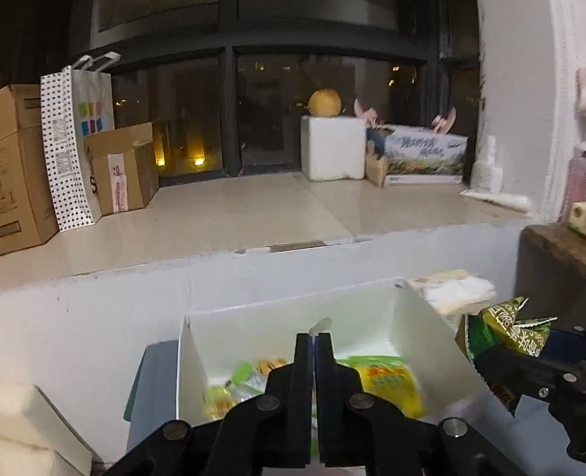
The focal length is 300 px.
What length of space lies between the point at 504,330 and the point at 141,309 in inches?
19.50

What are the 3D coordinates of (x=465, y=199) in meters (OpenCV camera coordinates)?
(0.454, -0.111, 0.704)

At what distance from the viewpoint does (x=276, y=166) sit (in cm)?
96.8

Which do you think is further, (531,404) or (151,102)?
(151,102)

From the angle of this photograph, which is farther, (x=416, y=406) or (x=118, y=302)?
(x=118, y=302)

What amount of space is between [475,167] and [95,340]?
1037 millimetres

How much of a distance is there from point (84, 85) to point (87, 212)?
33.1 centimetres

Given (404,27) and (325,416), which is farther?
(404,27)

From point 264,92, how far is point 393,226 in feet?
2.062

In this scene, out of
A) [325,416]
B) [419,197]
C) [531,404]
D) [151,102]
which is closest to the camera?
[325,416]

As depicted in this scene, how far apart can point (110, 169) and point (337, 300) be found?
24.82 inches

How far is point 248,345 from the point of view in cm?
36.5

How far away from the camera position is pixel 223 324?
0.346 metres

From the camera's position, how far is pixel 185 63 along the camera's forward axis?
30.97 inches

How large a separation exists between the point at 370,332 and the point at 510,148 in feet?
2.226

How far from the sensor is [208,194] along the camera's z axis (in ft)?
2.501

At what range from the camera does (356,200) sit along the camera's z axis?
0.674 m

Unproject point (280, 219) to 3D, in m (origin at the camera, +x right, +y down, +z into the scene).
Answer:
(-0.024, -0.035, 0.572)

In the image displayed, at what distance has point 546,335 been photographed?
11.8 cm

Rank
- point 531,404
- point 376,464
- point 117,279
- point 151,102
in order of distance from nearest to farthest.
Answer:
point 376,464 → point 531,404 → point 117,279 → point 151,102

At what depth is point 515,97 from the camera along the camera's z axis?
23.31 inches

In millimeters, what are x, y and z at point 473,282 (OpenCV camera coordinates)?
(276, 63, 397)

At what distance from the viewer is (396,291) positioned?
391 millimetres
